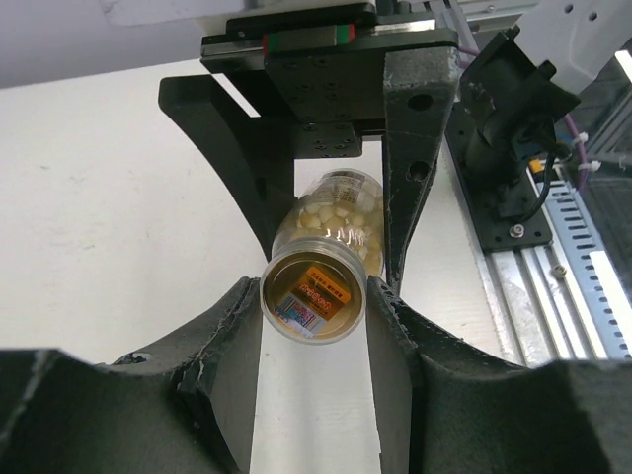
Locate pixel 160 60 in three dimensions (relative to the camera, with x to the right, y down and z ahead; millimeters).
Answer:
(-240, -277, 590)

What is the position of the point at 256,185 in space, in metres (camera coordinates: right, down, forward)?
(-0.025, -0.024, 0.164)

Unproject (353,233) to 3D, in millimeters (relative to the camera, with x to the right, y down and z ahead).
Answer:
(15, -3, 161)

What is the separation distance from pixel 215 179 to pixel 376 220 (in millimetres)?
323

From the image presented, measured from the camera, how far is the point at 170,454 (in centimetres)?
6.4

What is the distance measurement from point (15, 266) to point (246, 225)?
26.8cm

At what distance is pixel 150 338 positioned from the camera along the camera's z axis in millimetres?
382

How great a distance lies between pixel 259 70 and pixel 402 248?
9.3 centimetres

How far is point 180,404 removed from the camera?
0.202 feet

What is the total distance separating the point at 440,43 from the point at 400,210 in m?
0.065

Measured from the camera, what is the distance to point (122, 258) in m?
0.425

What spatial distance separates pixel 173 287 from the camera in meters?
0.403

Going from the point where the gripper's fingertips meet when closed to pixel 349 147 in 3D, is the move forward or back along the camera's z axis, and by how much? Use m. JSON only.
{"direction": "forward", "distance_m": 0.046}

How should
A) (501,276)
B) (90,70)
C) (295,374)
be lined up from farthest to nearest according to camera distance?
(90,70), (501,276), (295,374)

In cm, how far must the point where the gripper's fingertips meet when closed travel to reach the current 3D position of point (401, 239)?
4.5

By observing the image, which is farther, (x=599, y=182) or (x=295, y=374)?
(x=599, y=182)

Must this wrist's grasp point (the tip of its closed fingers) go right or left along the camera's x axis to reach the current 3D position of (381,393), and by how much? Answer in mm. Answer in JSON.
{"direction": "right", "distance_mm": 20}

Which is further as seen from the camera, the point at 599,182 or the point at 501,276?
the point at 599,182

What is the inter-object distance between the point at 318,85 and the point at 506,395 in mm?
120

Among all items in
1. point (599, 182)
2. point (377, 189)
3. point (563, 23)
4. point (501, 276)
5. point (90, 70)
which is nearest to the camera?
point (377, 189)

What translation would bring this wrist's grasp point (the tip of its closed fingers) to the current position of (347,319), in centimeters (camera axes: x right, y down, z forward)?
(1.1, 1.1, -0.8)

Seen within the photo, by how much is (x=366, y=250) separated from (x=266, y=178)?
0.181 feet

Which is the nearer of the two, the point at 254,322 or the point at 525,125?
the point at 254,322

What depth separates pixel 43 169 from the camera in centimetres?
49.3

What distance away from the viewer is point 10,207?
1.548 ft

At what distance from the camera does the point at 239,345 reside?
10.2 centimetres

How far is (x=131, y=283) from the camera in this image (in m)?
0.410
